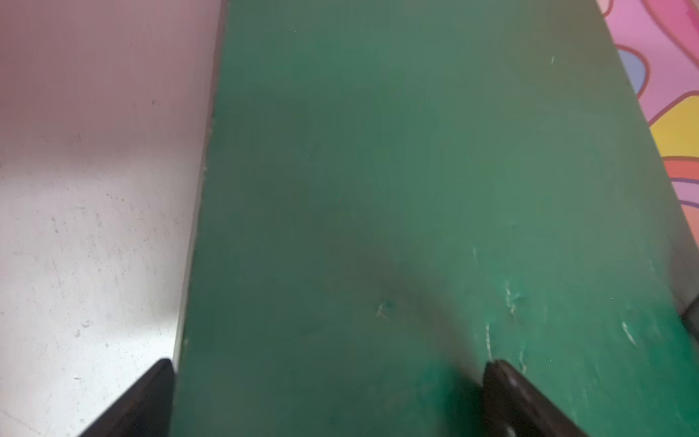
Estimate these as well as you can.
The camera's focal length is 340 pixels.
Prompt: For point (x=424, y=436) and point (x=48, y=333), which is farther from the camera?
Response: Point (x=48, y=333)

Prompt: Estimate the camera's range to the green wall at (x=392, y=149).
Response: Around 117 mm

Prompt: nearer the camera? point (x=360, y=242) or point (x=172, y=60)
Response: Point (x=360, y=242)

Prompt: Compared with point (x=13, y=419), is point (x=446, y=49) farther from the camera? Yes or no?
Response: No

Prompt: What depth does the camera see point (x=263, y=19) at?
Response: Around 106 mm

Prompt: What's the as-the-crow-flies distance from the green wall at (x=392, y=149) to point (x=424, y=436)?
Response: Around 79 mm

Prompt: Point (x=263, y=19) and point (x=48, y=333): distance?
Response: Around 194 mm

